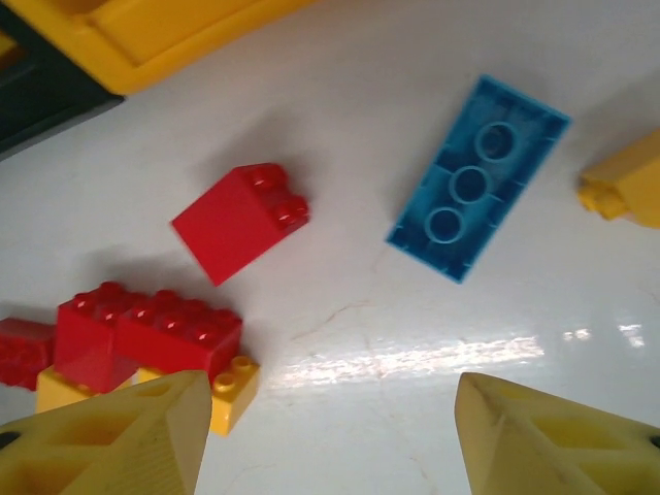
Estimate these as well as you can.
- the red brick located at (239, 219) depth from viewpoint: 15 centimetres
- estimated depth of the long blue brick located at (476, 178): 14 centimetres
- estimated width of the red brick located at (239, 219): 3 centimetres
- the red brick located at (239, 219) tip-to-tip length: 5 centimetres
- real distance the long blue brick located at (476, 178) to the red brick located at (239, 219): 9 centimetres
